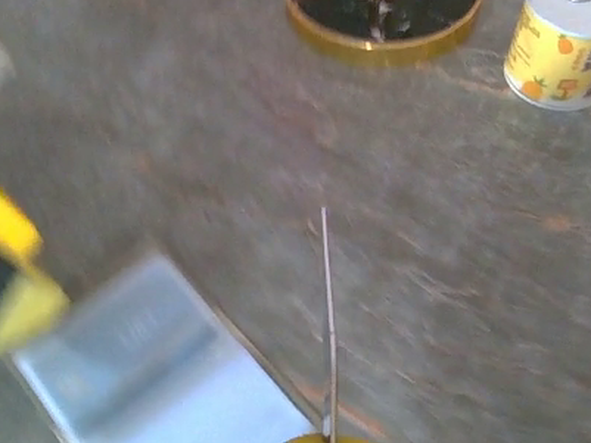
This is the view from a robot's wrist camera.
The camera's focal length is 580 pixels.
**Question:** Determine whether the point at x=87, y=339 is positioned farther from the camera than the point at x=36, y=283.
**Answer:** Yes

**Question:** farther from camera: the point at x=235, y=117 or the open card holder at x=165, y=380?
**Answer:** The point at x=235, y=117

**Question:** Give the depth of the point at x=168, y=37 relative to the camera.
**Answer:** 46.2 cm

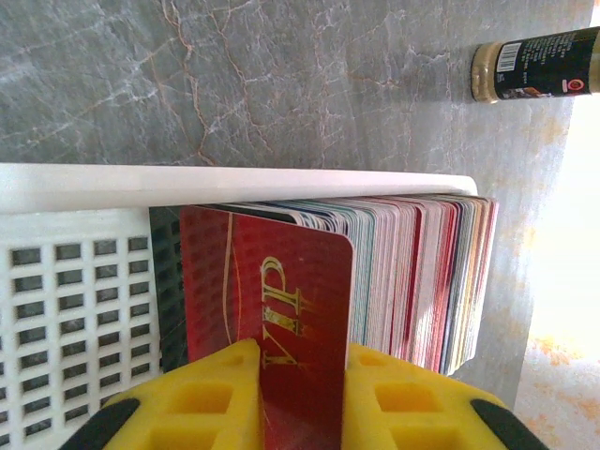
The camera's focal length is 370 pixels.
**Question:** Determine whether the point at x=164, y=312 is positioned farther from the camera than the dark red plastic credit card at x=300, y=314.
**Answer:** Yes

**Question:** farther from camera: the point at x=268, y=81 or the point at x=419, y=25?
**Answer:** The point at x=419, y=25

**Question:** Give the depth of the point at x=52, y=412 relative to the camera.
**Answer:** 10.6 cm

